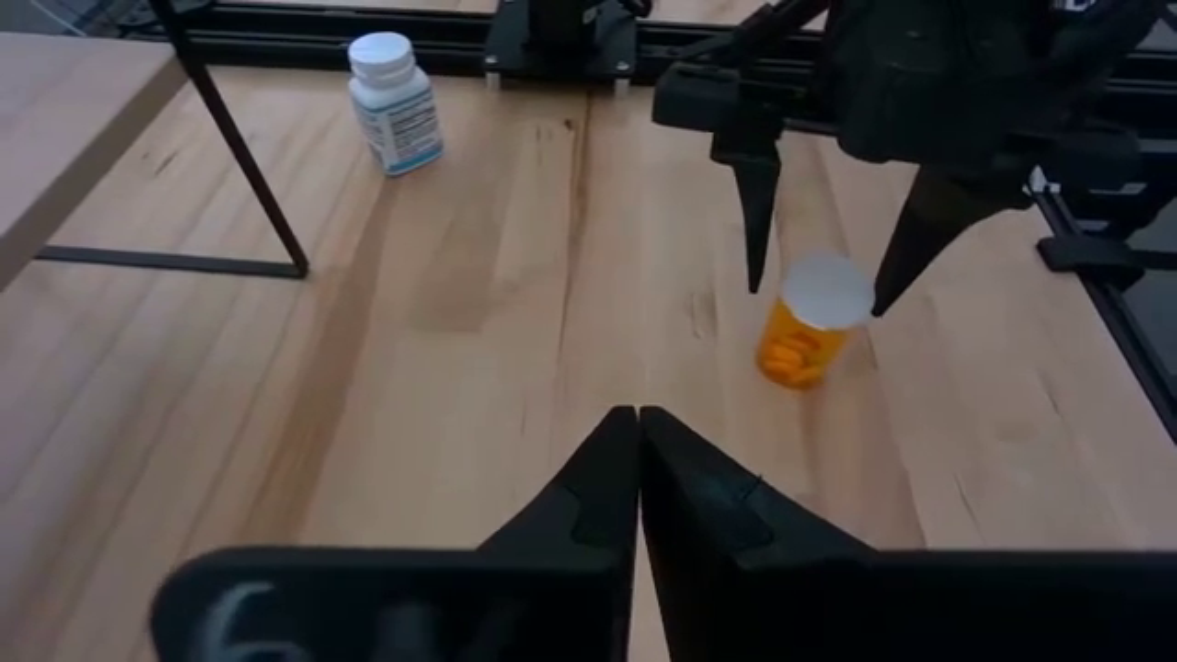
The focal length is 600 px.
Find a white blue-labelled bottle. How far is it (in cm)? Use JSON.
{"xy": [390, 85], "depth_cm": 38.2}
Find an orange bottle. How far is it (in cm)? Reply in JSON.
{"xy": [822, 304], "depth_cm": 28.3}
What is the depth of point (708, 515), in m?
0.068
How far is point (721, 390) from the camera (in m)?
0.328
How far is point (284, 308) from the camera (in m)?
0.356
